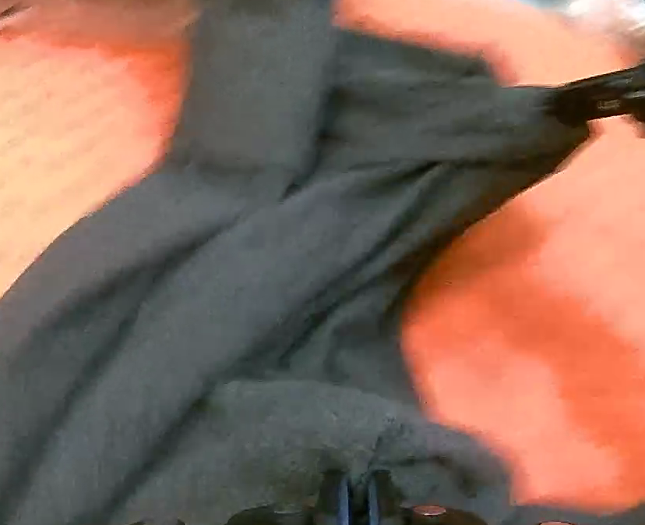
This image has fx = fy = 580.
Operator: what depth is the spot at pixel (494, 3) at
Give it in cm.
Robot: roughly 54.3 cm
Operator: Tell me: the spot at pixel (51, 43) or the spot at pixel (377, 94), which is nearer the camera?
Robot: the spot at pixel (377, 94)
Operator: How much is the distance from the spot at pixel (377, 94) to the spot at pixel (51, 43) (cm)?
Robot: roughly 23.7 cm
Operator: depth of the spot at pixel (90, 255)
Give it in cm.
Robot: roughly 21.9 cm
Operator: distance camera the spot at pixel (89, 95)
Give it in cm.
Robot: roughly 33.7 cm
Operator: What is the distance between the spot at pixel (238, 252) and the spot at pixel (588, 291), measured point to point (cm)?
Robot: roughly 23.5 cm
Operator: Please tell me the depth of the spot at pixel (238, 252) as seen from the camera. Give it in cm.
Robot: roughly 23.4 cm
